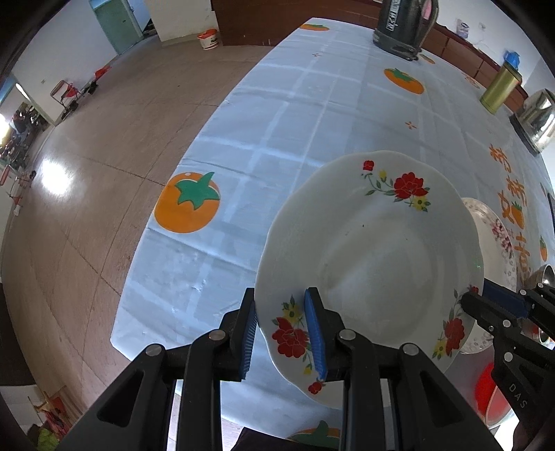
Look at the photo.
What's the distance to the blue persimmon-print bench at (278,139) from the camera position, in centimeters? Around 24.5 centimeters
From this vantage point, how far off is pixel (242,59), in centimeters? Around 161.9 centimeters
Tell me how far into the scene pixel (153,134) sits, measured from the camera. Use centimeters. Around 137.3 centimeters
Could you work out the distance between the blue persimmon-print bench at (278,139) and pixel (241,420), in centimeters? Around 32.8 centimeters
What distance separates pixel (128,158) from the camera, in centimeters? Around 133.3 centimeters
